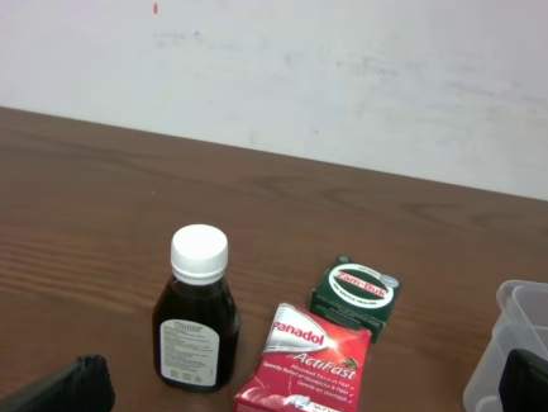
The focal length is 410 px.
The box at (353, 296) is positioned to the gripper's right.
For the fingers to point right at the red Panadol packet at (298, 398), the wrist-cam view says move down.
The box at (353, 296) lies ahead of the gripper tips, along the gripper axis, by 0.203 metres.
Counting only the direction the gripper points, the red Panadol packet at (298, 398) is ahead of the jaw tips by 0.099 metres.
